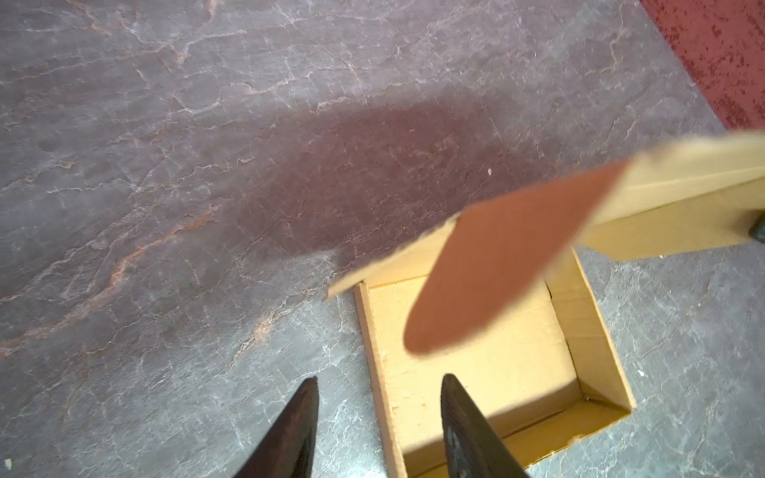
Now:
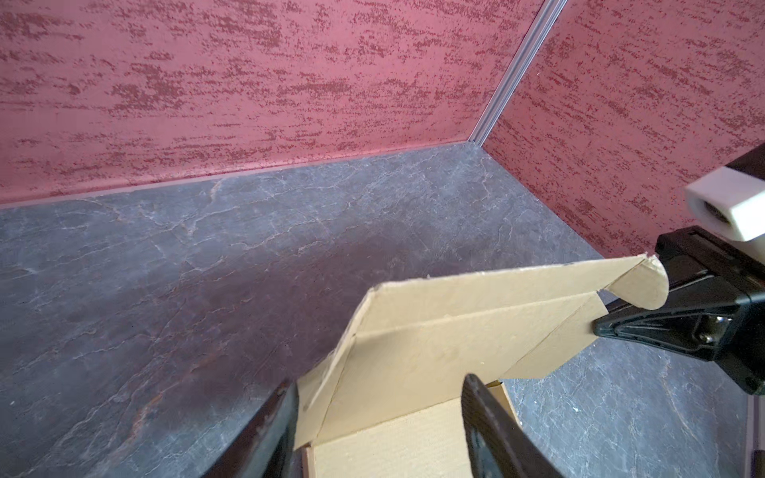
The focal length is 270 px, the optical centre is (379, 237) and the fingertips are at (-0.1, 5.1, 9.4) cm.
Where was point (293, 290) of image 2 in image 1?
[304, 157]
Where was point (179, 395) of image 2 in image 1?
[160, 255]
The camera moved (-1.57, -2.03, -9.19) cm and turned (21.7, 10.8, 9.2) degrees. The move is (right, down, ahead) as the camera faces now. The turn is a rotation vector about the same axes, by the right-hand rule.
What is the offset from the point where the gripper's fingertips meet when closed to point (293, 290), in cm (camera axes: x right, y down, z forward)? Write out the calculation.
Match in image 1: (304, 157)
Lens distortion: small
Without the rotation = (304, 157) rotated by (-21.7, -10.8, -9.2) degrees = (244, 277)
Shift in x = 244 - 293 = -49 px
Pixels from centre = 244 - 379 = -135 px
Depth = (focal length × move right - pixels from centre × move ahead) / shift = (270 × (-1.57) - (-135) × (-9.19)) / (-49) = (-423.9 - 1240.65) / (-49) = -1664.55 / (-49) = 34.0 cm
Right of the camera ≈ -10.8 cm
Down from the camera ≈ 6.2 cm
Offset = (right, down, depth) - fingertips = (-10.8, 6.2, 34.0) - (-0.1, 5.1, 9.4) = (-10.7, 1.1, 24.6) cm
Would the fingertips close on that exact spot? no
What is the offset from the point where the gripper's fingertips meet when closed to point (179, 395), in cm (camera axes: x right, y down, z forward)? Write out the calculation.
Match in image 1: (160, 255)
Lens distortion: small
Without the rotation = (160, 255) rotated by (-21.7, -10.8, -9.2) degrees = (30, 440)
Shift in x = 30 - 179 = -149 px
Pixels from centre = 30 - 379 = -349 px
Depth = (focal length × move right - pixels from centre × move ahead) / shift = (270 × (-1.57) - (-349) × (-9.19)) / (-149) = (-423.9 - 3207.31) / (-149) = -3631.21 / (-149) = 24.4 cm
Right of the camera ≈ -18.2 cm
Down from the camera ≈ 13.4 cm
Offset = (right, down, depth) - fingertips = (-18.2, 13.4, 24.4) - (-0.1, 5.1, 9.4) = (-18.1, 8.3, 15.0) cm
Would the fingertips close on that exact spot? no
